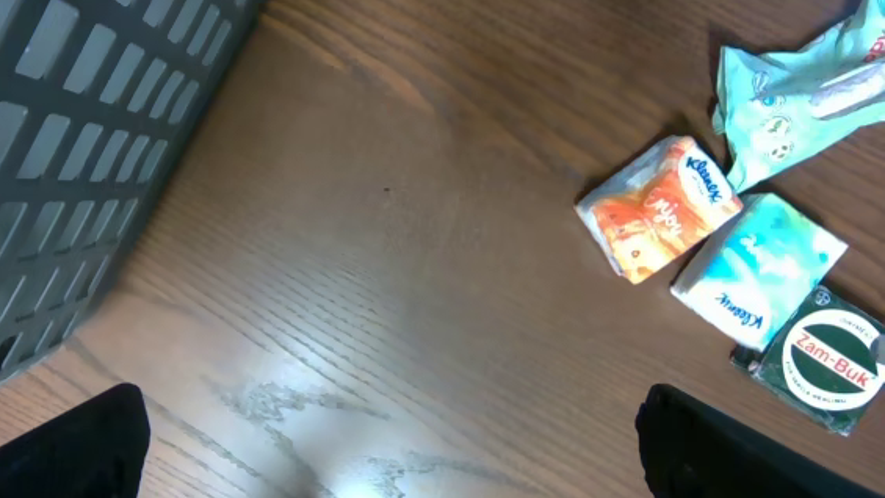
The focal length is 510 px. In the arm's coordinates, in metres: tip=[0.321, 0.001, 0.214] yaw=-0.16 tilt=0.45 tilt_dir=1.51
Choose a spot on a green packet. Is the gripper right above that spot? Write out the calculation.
Green packet: at (816, 367)
Going straight down, the gripper lands at: (401, 289)
Offset right in the picture ≈ 0.230 m
Offset up in the picture ≈ -0.036 m
Picture right, in the arm's axes = (cos(yaw), sin(yaw)) = (cos(-0.16), sin(-0.16)) = (0.987, -0.159)
Picture up, in the arm's axes = (-sin(yaw), cos(yaw)) = (0.159, 0.987)
Move = offset right × picture right + offset up × picture up = 0.230 × (0.987, -0.159) + (-0.036) × (0.159, 0.987) = (0.221, -0.072) m
New position = tip + move = (0.321, 0.001) + (0.221, -0.072) = (0.542, -0.071) m
Length of the move = √(0.221² + (-0.072)²) = 0.232 m
Lined up (within 0.02 m)? 0.232 ≥ 0.02, so no
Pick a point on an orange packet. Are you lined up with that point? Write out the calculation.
Orange packet: at (663, 202)
Going straight down, the gripper lands at: (401, 289)
Offset right in the picture ≈ 0.140 m
Offset up in the picture ≈ 0.053 m
Picture right, in the arm's axes = (cos(yaw), sin(yaw)) = (cos(-0.16), sin(-0.16)) = (0.987, -0.159)
Picture up, in the arm's axes = (-sin(yaw), cos(yaw)) = (0.159, 0.987)
Move = offset right × picture right + offset up × picture up = 0.140 × (0.987, -0.159) + 0.053 × (0.159, 0.987) = (0.147, 0.030) m
New position = tip + move = (0.321, 0.001) + (0.147, 0.030) = (0.468, 0.031) m
Length of the move = √(0.147² + 0.030²) = 0.150 m
Lined up (within 0.02 m)? 0.150 ≥ 0.02, so no
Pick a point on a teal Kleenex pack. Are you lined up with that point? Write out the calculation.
Teal Kleenex pack: at (747, 281)
Going straight down, the gripper lands at: (401, 289)
Offset right in the picture ≈ 0.189 m
Offset up in the picture ≈ 0.011 m
Picture right, in the arm's axes = (cos(yaw), sin(yaw)) = (cos(-0.16), sin(-0.16)) = (0.987, -0.159)
Picture up, in the arm's axes = (-sin(yaw), cos(yaw)) = (0.159, 0.987)
Move = offset right × picture right + offset up × picture up = 0.189 × (0.987, -0.159) + 0.011 × (0.159, 0.987) = (0.188, -0.019) m
New position = tip + move = (0.321, 0.001) + (0.188, -0.019) = (0.509, -0.018) m
Length of the move = √(0.188² + (-0.019)²) = 0.189 m
Lined up (within 0.02 m)? 0.189 ≥ 0.02, so no
